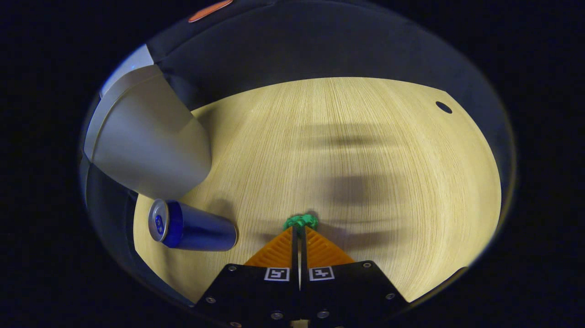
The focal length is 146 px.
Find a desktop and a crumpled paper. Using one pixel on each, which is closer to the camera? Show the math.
Desktop: pixel (366, 150), depth ~ 18.3 cm
Crumpled paper: pixel (300, 221), depth ~ 14.5 cm
Depths: 14.5 < 18.3
Answer: crumpled paper
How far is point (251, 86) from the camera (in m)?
0.297
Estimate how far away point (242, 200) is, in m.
0.193
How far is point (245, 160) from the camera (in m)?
0.223
